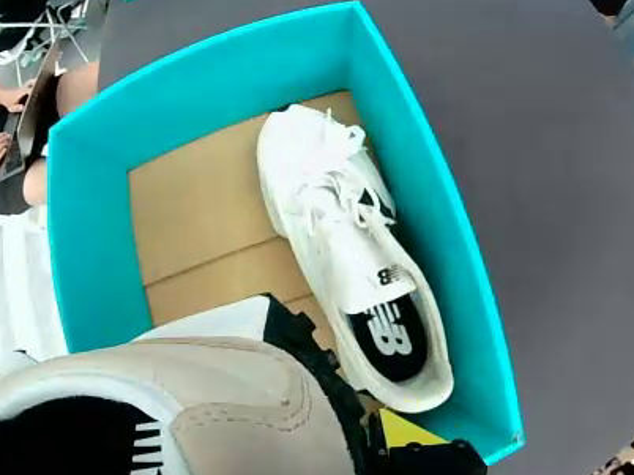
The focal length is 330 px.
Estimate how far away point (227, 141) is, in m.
0.328
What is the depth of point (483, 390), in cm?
23.2
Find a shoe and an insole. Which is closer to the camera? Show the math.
Shoe: at (327, 198), depth ≈ 24.4 cm
Insole: at (390, 332), depth ≈ 28.3 cm
Compare the depths: 24.4 < 28.3
Closer: shoe
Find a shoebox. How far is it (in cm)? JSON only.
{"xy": [161, 235], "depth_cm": 31.8}
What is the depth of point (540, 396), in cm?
34.0
